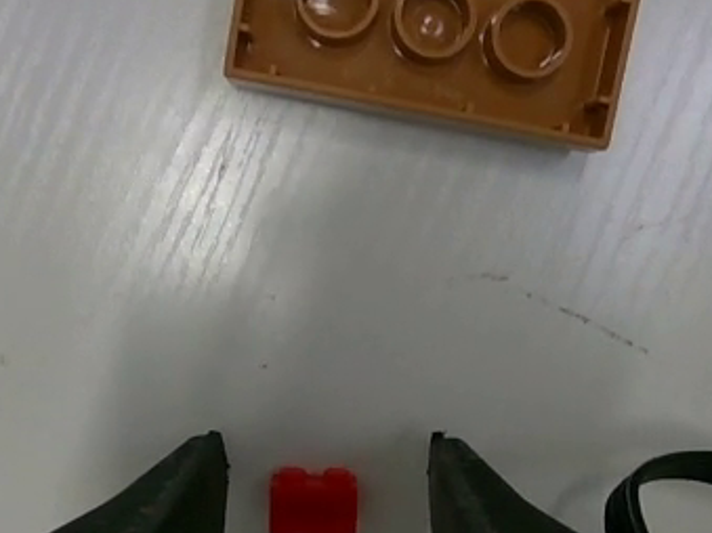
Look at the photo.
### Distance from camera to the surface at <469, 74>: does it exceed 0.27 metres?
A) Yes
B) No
B

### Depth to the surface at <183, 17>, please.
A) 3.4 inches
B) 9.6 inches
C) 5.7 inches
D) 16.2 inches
C

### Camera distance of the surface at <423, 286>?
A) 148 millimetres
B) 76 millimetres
A

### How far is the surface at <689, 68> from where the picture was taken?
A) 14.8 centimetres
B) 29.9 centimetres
A

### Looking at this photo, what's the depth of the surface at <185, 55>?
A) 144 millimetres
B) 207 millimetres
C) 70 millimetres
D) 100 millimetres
A

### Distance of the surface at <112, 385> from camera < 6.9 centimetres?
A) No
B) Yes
A

